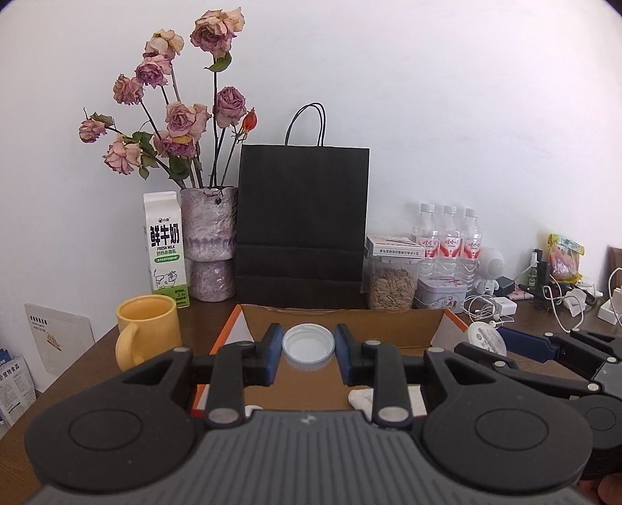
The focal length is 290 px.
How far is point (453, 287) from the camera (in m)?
0.56
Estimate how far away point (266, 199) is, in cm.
54.8
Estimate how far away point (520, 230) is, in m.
0.66
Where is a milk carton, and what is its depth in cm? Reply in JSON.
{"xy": [163, 213], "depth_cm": 49.3}
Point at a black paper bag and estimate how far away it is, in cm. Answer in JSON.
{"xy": [301, 199], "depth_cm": 54.7}
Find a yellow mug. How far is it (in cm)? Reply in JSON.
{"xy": [150, 330], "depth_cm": 33.8}
